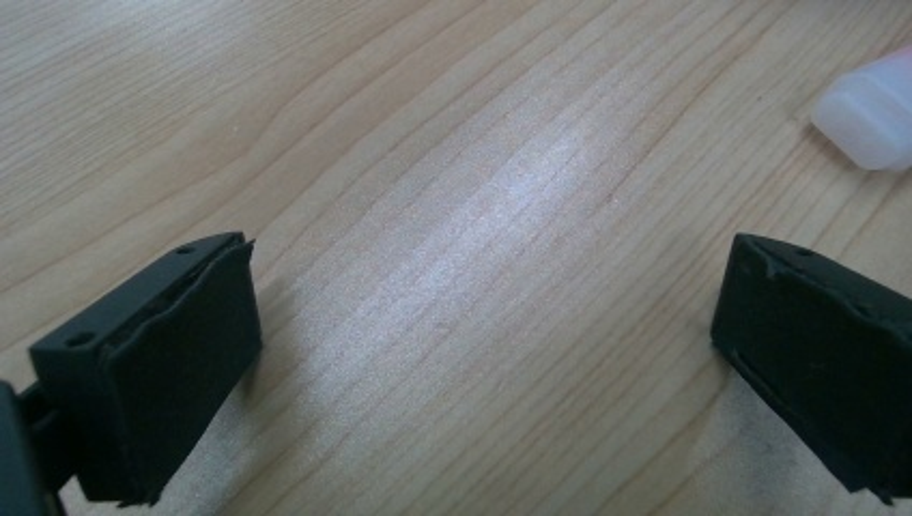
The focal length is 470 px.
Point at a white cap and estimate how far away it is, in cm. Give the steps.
Location: (874, 104)
Endpoints: (861, 67), (861, 166)
Apparent size = 166 - 67 = 99 px
Actual size ≈ 2.3 cm
Depth = focal length · actual size / apparent size = 470 · 2.3 / 99 = 10.9 cm
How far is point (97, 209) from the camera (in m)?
0.11
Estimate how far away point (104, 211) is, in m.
0.11
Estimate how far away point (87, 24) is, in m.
0.13
